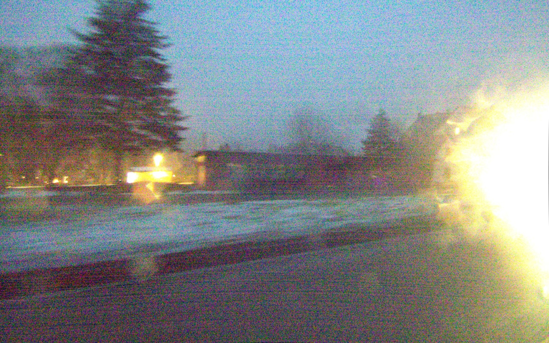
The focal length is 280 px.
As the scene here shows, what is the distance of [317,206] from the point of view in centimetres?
1300

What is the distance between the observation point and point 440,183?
45020 millimetres

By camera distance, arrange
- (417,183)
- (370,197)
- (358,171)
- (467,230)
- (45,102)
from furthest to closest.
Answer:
(417,183), (358,171), (45,102), (370,197), (467,230)

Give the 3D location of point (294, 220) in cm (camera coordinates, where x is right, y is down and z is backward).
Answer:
(52, 130, -820)

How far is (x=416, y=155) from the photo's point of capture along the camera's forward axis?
46803 mm

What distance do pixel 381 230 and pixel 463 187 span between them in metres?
28.5

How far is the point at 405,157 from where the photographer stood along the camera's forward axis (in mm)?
42016

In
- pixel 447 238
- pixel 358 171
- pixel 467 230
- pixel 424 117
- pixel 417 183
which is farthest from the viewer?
pixel 424 117

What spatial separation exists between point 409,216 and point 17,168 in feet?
266

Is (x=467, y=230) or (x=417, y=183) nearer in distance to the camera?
(x=467, y=230)

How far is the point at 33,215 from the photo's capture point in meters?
9.66

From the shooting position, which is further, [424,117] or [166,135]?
[424,117]

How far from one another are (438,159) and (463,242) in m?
44.1

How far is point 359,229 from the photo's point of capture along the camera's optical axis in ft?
23.0

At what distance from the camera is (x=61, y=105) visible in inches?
1069

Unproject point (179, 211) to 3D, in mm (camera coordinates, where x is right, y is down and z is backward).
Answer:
(-4043, 1531, -11714)

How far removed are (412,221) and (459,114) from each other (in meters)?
57.0

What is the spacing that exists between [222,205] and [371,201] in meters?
8.51

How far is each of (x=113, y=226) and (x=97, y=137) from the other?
24023mm

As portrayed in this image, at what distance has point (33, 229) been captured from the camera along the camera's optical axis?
7139 mm

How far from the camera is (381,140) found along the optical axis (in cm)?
6589

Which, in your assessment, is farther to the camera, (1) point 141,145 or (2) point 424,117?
(2) point 424,117

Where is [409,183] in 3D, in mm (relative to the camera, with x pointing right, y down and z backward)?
(19876, 1441, -42295)
